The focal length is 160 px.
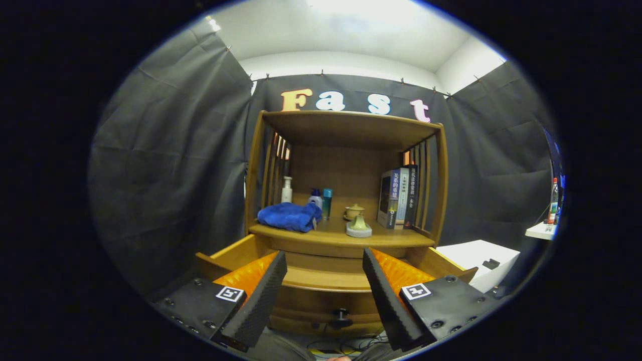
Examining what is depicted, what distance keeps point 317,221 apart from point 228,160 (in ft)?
3.123

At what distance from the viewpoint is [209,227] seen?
0.880 m

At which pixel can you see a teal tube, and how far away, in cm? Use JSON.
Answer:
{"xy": [327, 202], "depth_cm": 70.5}

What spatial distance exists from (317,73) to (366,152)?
4.513 ft

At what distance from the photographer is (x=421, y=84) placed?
4.598ft

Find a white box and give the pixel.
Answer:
(476, 260)

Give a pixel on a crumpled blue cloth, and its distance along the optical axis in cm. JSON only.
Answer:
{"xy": [290, 216], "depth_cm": 47.7}

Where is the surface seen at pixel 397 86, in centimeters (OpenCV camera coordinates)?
(77.4, -121.9, 130.3)

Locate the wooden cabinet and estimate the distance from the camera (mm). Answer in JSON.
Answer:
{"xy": [346, 150], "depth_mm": 789}

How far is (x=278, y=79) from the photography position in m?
1.379

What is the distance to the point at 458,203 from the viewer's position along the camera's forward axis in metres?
1.126

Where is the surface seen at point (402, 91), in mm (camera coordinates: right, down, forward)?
(805, -1140, 1289)

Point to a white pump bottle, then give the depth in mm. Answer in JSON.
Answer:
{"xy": [286, 189], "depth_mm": 694}

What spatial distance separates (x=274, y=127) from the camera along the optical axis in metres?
0.539

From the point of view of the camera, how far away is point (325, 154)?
79.8 centimetres

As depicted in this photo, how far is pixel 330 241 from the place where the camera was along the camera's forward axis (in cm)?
42.0

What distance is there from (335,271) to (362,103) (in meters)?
1.448

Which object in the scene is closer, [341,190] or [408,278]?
[408,278]

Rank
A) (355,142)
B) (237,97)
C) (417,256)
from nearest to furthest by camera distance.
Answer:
(417,256), (355,142), (237,97)

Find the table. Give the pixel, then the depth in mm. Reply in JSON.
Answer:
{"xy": [341, 236], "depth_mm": 467}

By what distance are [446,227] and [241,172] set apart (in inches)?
72.34

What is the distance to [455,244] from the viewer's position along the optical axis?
640mm

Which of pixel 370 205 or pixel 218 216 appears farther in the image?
pixel 218 216
